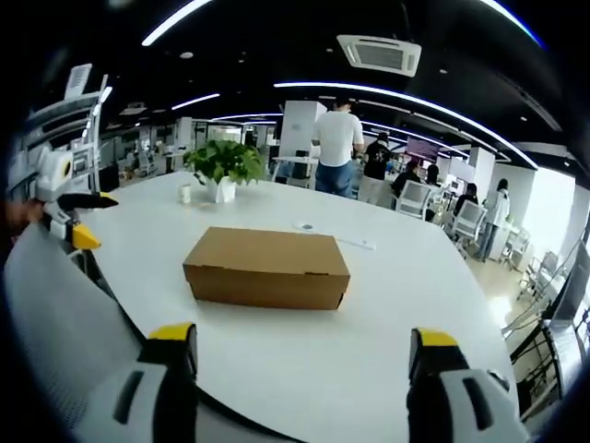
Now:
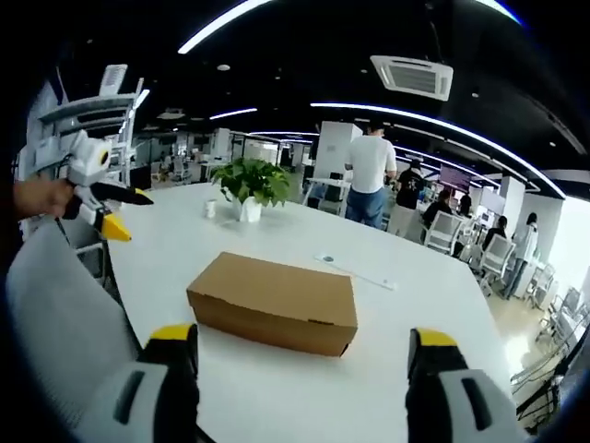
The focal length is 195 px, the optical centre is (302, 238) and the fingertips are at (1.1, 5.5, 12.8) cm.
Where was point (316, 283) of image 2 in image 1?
[304, 243]
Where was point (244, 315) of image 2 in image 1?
[241, 279]
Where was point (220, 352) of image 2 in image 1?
[219, 320]
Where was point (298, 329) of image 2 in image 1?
[294, 286]
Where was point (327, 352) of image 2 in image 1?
[323, 305]
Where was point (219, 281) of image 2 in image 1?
[214, 251]
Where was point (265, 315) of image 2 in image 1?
[262, 274]
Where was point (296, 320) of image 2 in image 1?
[292, 275]
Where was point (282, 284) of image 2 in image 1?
[273, 246]
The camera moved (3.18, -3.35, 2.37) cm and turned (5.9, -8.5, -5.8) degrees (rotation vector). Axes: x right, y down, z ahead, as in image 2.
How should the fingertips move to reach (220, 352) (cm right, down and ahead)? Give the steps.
Match in image 1: (219, 320)
Lens distortion: too large to triangulate
Depth ≈ 27.7 cm
Right of the camera ≈ -14.4 cm
Down from the camera ≈ 19.9 cm
Offset = (right, down, depth) - fingertips = (-14.4, 19.9, 27.7) - (1.1, 5.5, 12.8) = (-15.5, 14.4, 14.9) cm
Between the fingers? no
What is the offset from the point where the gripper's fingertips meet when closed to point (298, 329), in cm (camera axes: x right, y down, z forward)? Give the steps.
Match in image 1: (294, 286)
Lens distortion: too large to triangulate
Depth ≈ 28.9 cm
Right of the camera ≈ -0.8 cm
Down from the camera ≈ 14.7 cm
Offset = (right, down, depth) - fingertips = (-0.8, 14.7, 28.9) - (1.1, 5.5, 12.8) = (-1.9, 9.2, 16.1) cm
Between the fingers? no
